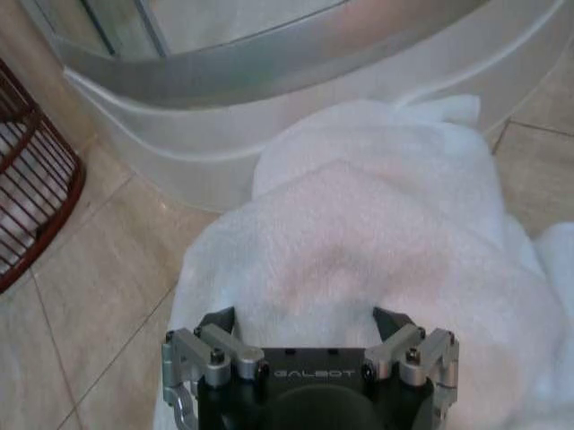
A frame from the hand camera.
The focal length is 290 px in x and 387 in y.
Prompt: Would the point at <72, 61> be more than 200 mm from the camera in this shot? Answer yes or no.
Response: yes

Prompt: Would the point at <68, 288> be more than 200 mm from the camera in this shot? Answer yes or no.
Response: yes

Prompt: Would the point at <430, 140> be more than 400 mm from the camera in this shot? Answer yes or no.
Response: no

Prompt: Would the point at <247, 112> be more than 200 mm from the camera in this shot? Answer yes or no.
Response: yes

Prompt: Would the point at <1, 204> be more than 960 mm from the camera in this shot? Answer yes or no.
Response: no

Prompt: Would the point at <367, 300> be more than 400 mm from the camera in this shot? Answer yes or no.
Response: no

